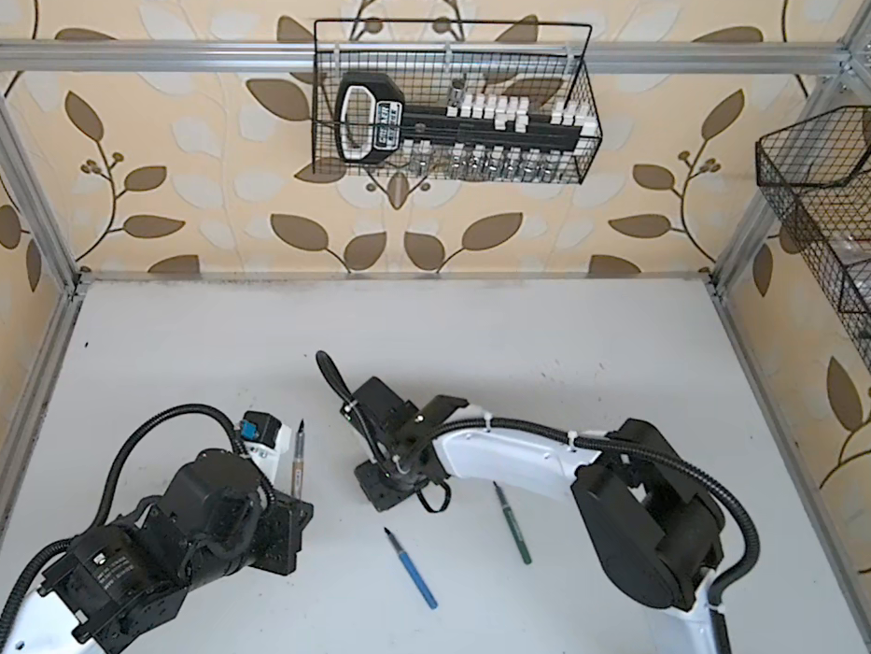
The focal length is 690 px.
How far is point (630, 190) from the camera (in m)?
1.11
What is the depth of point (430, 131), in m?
0.86
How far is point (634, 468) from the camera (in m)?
0.58
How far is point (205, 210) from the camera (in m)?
1.15
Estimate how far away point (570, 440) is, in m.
0.57
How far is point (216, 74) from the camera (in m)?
0.97
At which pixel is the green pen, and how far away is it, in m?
(527, 559), 0.899 m
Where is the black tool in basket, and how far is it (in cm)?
(374, 120), 84.6 cm
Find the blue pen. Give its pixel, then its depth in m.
(413, 570), 0.885 m
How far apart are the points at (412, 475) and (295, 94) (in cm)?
58.1
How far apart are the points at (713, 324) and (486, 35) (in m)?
0.62
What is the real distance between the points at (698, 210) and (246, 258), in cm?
77.4
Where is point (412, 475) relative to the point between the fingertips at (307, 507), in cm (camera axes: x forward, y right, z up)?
-2.9, 11.0, 4.1
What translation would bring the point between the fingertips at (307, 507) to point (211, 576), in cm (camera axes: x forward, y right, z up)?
-16.4, -7.0, -2.0
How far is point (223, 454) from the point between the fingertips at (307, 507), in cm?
20.0
